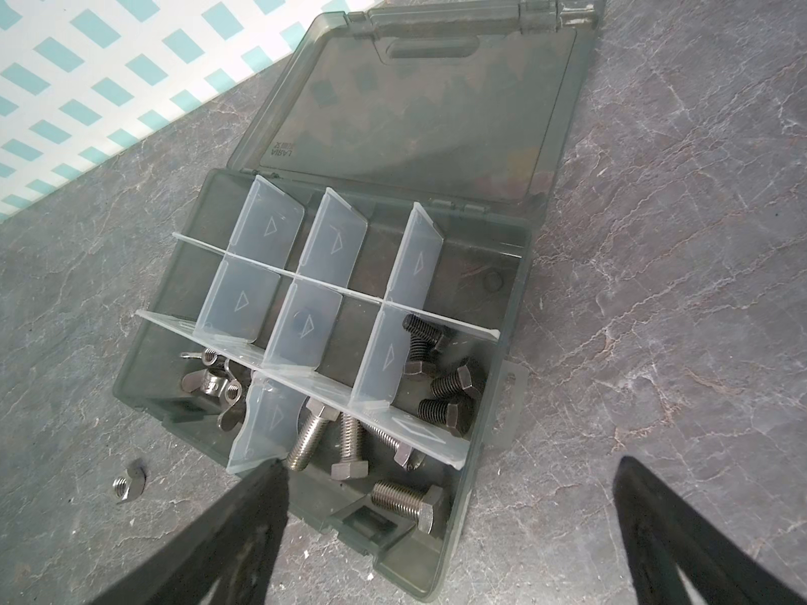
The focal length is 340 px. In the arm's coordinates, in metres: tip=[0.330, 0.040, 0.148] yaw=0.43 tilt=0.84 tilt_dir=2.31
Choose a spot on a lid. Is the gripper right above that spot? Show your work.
Lid: pixel (420, 99)
Spot straight below the gripper: (516, 441)
Error right in the image ~ -0.068 m
Error up in the image ~ 0.272 m
Image right, in the arm's axes = (cos(yaw), sin(yaw)) = (cos(0.43), sin(0.43)) = (0.909, 0.417)
Image up, in the arm's axes = (-sin(yaw), cos(yaw)) = (-0.417, 0.909)
Move = error right * image right + error up * image up = -0.068 * (0.909, 0.417) + 0.272 * (-0.417, 0.909) = (-0.175, 0.219) m
Target = tip + move = (0.330, 0.040) + (-0.175, 0.219) = (0.155, 0.259) m
Distance to move = sqrt((-0.175)**2 + 0.219**2) = 0.280 m
Lined up (within 0.02 m)? 0.280 >= 0.02, so no
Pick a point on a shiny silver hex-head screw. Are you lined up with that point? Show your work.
Shiny silver hex-head screw: pixel (413, 505)
Spot straight below the gripper: (516, 441)
Error right in the image ~ -0.062 m
Error up in the image ~ -0.033 m
Image right, in the arm's axes = (cos(yaw), sin(yaw)) = (cos(0.43), sin(0.43)) = (0.909, 0.417)
Image up, in the arm's axes = (-sin(yaw), cos(yaw)) = (-0.417, 0.909)
Move = error right * image right + error up * image up = -0.062 * (0.909, 0.417) + (-0.033) * (-0.417, 0.909) = (-0.043, -0.056) m
Target = tip + move = (0.330, 0.040) + (-0.043, -0.056) = (0.287, -0.016) m
Distance to move = sqrt((-0.043)**2 + (-0.056)**2) = 0.071 m
Lined up (within 0.02 m)? 0.071 >= 0.02, so no
